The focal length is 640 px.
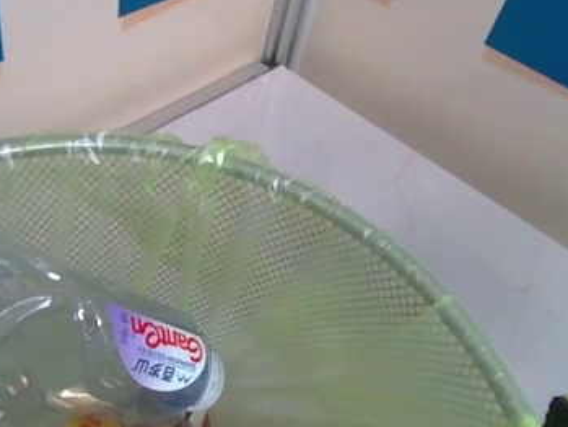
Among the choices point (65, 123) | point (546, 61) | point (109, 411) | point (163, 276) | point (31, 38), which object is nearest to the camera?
point (109, 411)

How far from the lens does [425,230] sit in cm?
66.5

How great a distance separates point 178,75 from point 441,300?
1.787 ft

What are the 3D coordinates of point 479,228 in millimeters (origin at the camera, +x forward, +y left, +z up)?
(681, -197, -15)

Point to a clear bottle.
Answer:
(13,323)

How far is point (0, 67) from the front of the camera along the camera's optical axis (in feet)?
1.666

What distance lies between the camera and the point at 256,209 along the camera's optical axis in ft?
0.876

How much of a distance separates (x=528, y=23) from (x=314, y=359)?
499 mm

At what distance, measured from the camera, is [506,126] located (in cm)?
71.3

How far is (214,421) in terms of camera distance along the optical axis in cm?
34.2

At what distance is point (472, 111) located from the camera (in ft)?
2.395

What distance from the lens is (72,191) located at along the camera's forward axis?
0.841ft

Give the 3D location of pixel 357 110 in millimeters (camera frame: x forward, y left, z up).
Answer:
(826, -91, 132)

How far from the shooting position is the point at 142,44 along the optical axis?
2.085 feet

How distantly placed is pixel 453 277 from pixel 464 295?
0.020 metres

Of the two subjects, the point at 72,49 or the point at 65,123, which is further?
the point at 65,123

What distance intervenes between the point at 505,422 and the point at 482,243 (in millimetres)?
479

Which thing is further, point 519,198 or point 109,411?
point 519,198
